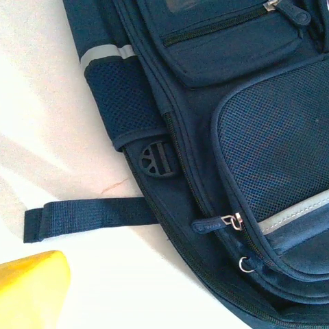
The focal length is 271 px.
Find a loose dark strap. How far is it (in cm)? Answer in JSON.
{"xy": [82, 218], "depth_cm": 20.9}
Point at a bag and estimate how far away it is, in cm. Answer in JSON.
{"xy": [308, 137], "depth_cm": 20.7}
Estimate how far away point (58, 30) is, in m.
0.250
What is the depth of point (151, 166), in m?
0.198
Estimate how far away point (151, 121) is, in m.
0.204
